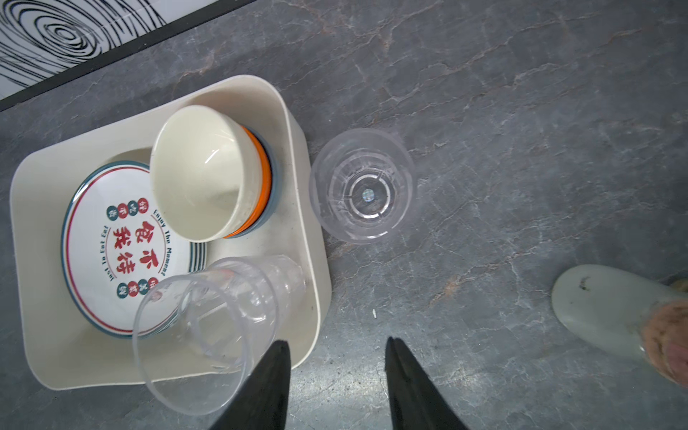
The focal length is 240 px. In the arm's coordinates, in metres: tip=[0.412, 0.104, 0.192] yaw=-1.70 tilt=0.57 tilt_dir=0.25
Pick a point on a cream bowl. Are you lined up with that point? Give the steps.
Cream bowl: at (206, 171)
Where the gripper would land: (371, 271)
Error right in the image ≈ -0.172 m
Error up in the image ≈ 0.104 m
Image right, in the arm's axes = (cos(yaw), sin(yaw)) = (cos(-1.70), sin(-1.70)) = (-0.129, -0.992)
Image up, in the arm's axes = (-sin(yaw), cos(yaw)) = (0.992, -0.129)
Move = error right × image right + error up × image up = -0.172 × (-0.129, -0.992) + 0.104 × (0.992, -0.129) = (0.125, 0.157) m
Target = tip + move = (0.412, 0.104) + (0.125, 0.157) = (0.537, 0.261) m
Length of the move = √(0.125² + 0.157²) = 0.201 m
Lined up (within 0.02 m)? 0.201 ≥ 0.02, so no
